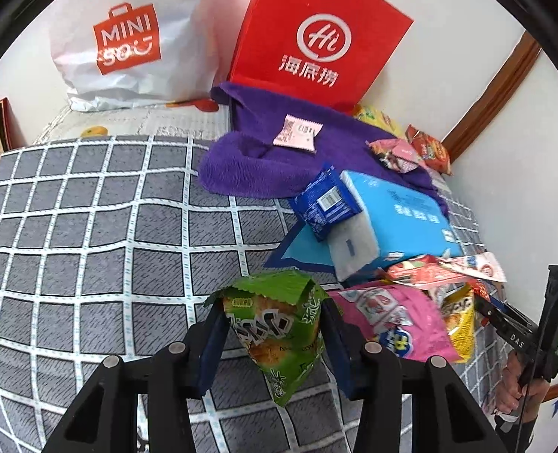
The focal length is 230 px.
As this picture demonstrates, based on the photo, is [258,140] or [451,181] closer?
[258,140]

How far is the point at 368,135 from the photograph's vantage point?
393 millimetres

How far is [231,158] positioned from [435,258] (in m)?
0.189

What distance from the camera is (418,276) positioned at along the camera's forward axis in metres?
0.153

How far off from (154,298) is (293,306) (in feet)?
0.321

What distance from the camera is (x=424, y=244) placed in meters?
0.177

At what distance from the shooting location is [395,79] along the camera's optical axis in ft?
1.357

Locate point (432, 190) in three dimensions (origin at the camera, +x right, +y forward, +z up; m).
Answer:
(0.260, 0.324, 0.067)

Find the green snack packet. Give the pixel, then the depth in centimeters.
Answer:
[278, 333], 9.1 centimeters

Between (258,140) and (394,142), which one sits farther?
(394,142)

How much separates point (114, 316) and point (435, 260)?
0.237m

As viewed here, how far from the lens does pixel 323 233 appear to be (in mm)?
204

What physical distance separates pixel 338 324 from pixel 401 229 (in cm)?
12.5

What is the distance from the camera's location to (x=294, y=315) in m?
0.084

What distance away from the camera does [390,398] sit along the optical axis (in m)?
0.045

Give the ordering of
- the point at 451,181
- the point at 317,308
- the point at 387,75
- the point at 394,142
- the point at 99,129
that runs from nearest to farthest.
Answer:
1. the point at 317,308
2. the point at 99,129
3. the point at 394,142
4. the point at 387,75
5. the point at 451,181

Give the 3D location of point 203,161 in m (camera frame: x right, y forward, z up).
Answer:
(-0.067, 0.194, 0.060)

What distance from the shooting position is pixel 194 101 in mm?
299
